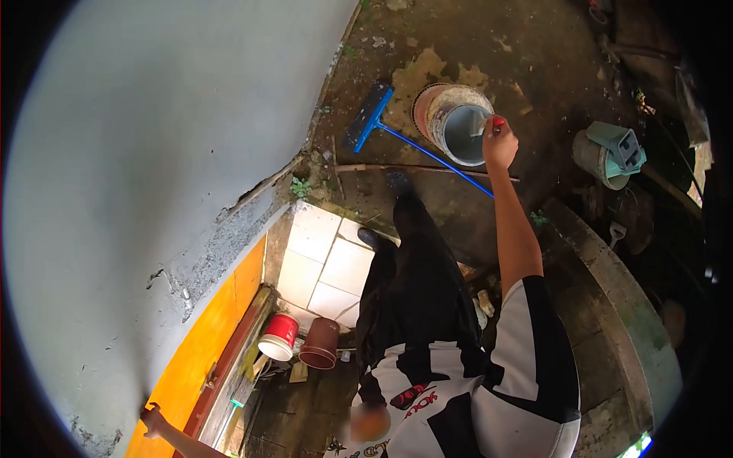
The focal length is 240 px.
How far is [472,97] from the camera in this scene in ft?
2.287

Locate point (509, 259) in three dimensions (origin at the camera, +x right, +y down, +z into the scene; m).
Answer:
(0.270, 0.069, 0.375)

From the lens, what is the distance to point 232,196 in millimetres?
656

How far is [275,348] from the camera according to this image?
1674 millimetres

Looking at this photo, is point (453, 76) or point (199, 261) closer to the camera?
point (199, 261)

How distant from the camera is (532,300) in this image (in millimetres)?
1742

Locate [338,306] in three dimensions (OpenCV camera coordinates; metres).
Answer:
(-0.221, 0.700, 1.870)

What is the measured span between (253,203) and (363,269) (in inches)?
35.70

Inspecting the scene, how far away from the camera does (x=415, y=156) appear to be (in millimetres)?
1205

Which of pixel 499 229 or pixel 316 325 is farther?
pixel 316 325

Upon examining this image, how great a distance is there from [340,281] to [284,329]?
78.7 cm

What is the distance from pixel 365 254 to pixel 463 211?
26.74 inches

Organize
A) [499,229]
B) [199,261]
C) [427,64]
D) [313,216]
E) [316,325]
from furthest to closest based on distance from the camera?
[316,325] → [313,216] → [427,64] → [199,261] → [499,229]

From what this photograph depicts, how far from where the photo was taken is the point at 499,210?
42.8 centimetres

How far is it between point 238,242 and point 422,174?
3.210ft

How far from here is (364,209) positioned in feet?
4.656

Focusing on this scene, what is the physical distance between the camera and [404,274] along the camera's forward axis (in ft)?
2.137

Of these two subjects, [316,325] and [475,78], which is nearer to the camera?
[475,78]

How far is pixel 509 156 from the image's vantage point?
1.473 feet

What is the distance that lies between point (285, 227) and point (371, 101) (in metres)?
0.971

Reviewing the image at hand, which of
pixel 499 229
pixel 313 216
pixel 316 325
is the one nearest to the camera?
pixel 499 229

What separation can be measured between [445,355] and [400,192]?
1.001m

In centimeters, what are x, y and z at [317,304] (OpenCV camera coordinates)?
(-41.4, 71.9, 194.2)
